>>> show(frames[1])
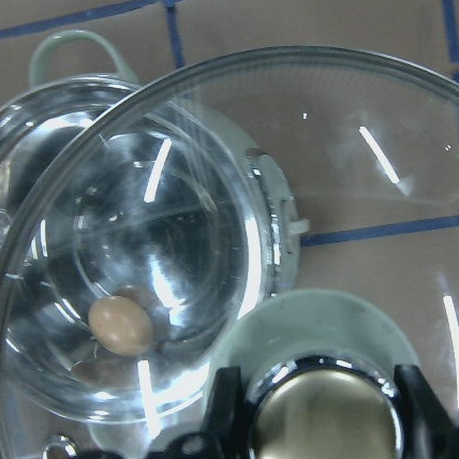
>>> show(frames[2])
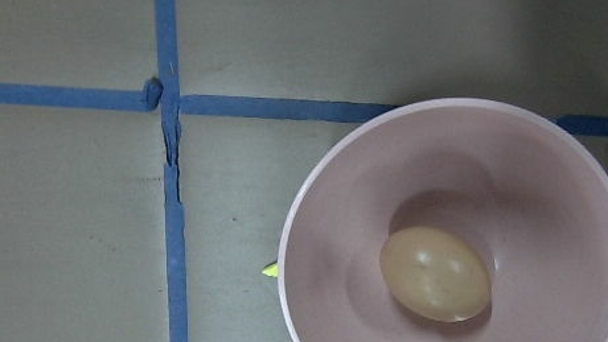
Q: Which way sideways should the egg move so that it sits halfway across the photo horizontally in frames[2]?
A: left
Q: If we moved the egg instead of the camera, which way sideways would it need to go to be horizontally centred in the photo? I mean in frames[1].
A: right
